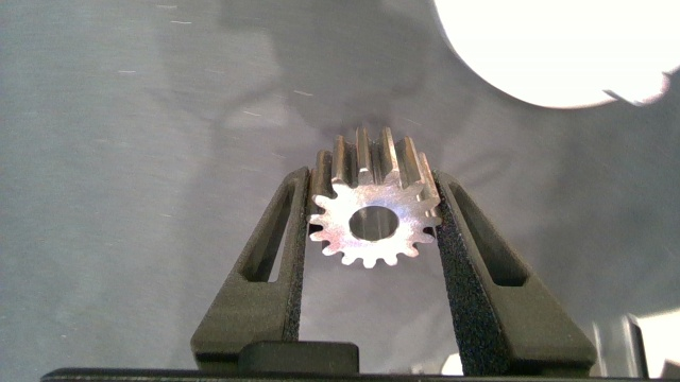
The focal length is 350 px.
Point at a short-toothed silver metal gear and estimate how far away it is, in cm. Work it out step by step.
Location: (374, 194)
Endpoints: (312, 200), (438, 195)
Apparent span = sqrt((438 - 312)**2 + (200 - 195)**2) = 126 px
Physical span ~ 3.7 cm
Depth = focal length * physical span / apparent span = 350 * 3.7 / 126 = 10.3 cm
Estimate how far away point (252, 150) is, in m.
0.160
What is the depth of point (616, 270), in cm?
23.3
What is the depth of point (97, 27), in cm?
12.7
